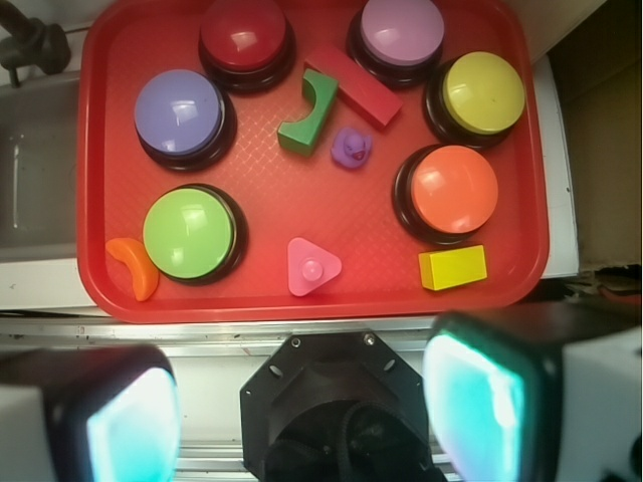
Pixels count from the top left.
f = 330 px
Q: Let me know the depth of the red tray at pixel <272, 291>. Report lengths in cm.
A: About 29.9 cm
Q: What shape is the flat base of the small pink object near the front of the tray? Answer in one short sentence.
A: It is a triangle with rounded corners.
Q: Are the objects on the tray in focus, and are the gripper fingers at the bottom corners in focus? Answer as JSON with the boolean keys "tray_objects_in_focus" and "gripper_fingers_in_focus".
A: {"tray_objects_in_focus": true, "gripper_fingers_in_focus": false}
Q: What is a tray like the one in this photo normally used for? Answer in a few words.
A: Carrying or holding items
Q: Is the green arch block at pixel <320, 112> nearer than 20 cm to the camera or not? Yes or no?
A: No
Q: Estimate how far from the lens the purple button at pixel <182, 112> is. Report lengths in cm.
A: About 27.3 cm
